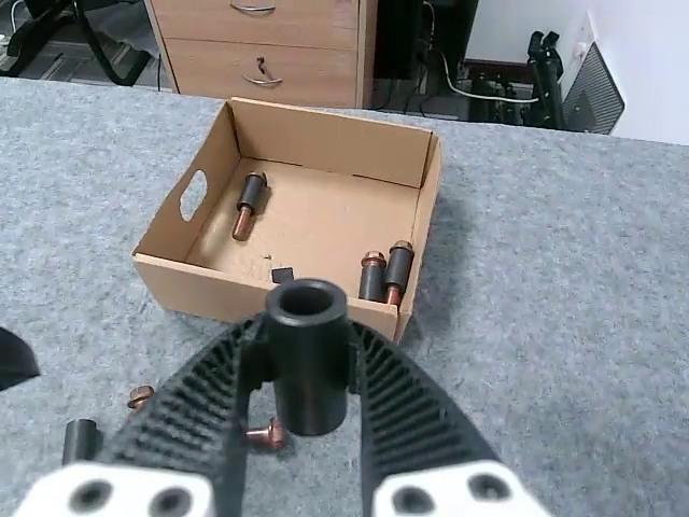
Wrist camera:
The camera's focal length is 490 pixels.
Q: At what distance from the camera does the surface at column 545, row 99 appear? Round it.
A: Roughly 129 cm.
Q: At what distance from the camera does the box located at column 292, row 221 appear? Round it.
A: Roughly 43 cm.
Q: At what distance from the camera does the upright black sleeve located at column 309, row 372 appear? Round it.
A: Roughly 12 cm.
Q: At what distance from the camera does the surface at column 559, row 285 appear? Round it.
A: Roughly 39 cm.
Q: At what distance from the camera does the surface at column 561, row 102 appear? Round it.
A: Roughly 125 cm.
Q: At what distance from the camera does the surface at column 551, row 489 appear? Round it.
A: Roughly 30 cm.
